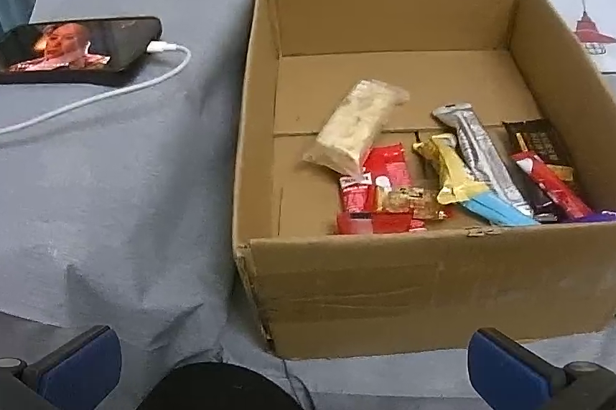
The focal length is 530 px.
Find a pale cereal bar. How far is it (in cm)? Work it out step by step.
Location: (357, 116)
Edge pixels: (333, 112), (375, 138)
Size in pixels = √((375 - 333)² + (138 - 112)²) = 49 px
True size ≈ 4.3 cm
Depth = focal length × true size / size in pixels = 530 × 4.3 / 49 = 46.5 cm
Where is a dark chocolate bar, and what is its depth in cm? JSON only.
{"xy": [542, 147], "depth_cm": 43.3}
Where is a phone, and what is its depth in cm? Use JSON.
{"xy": [70, 50], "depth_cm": 37.2}
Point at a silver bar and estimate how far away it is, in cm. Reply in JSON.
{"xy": [484, 154], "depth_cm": 44.3}
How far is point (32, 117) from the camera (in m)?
0.34
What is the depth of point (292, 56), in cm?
57.5
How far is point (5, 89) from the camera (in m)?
0.37
